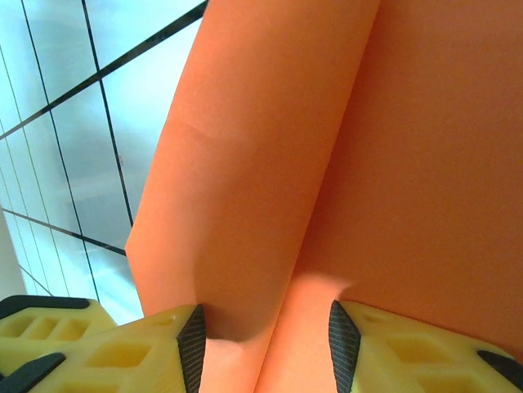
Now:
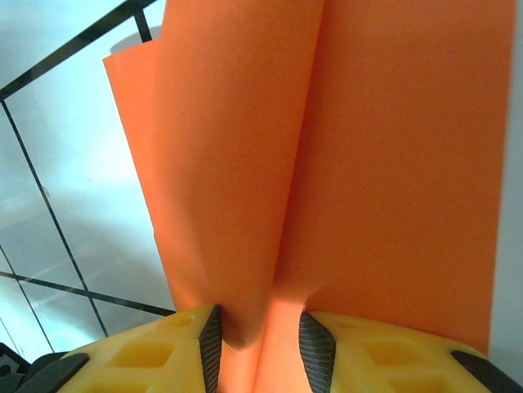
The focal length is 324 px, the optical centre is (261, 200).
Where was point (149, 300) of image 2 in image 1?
hidden
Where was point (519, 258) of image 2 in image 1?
out of view
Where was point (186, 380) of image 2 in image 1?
on the gripper
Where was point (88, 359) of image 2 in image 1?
on the gripper
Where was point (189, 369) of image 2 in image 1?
on the gripper
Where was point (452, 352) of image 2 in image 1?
on the gripper
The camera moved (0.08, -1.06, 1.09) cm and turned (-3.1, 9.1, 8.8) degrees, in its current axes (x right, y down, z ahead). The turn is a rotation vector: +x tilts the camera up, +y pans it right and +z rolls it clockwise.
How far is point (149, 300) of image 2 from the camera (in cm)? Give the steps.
Match in image 1: hidden, so can't triangulate
Depth by eye: about 12.5 cm
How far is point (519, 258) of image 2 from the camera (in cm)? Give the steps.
Match in image 1: out of view, so can't triangulate
Depth by eye: about 5.3 cm
